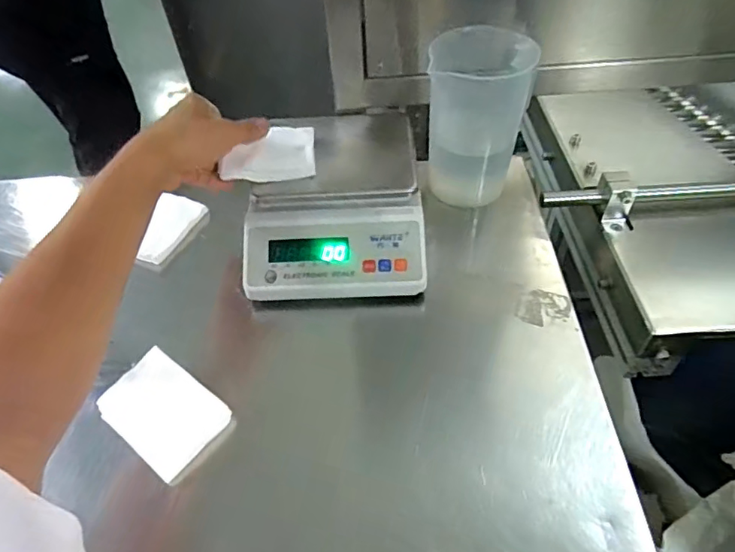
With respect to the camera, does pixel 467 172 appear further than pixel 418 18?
No

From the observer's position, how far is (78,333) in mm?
365

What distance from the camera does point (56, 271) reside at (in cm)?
35.1

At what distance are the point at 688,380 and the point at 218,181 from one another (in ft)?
3.59

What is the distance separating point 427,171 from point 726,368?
0.84 m

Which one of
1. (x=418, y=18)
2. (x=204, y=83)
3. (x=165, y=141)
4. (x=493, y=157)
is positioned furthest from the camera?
(x=204, y=83)

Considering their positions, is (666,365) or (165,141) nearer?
(165,141)

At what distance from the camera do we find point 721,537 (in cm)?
62.2

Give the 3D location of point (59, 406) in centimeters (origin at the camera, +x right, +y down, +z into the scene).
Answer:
(-20.7, 8.8, 35.1)

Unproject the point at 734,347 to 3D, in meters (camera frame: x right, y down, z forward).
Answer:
(0.754, 0.146, 1.071)

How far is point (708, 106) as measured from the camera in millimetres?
783

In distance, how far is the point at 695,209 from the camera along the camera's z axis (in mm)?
715

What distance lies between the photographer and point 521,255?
66.4 centimetres

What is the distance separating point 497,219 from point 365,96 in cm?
22.7

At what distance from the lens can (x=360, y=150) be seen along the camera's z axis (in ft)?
2.07

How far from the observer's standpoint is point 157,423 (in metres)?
0.46

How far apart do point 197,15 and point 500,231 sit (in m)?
1.43

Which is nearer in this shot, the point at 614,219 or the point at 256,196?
the point at 256,196

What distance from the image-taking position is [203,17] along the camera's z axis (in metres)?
1.65

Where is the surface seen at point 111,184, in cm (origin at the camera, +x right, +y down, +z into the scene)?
(-19.0, -6.8, 38.8)

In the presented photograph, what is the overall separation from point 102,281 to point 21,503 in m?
0.16

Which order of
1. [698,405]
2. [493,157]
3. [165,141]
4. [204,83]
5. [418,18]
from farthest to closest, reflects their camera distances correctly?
[204,83], [698,405], [418,18], [493,157], [165,141]

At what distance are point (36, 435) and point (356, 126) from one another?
1.464 ft
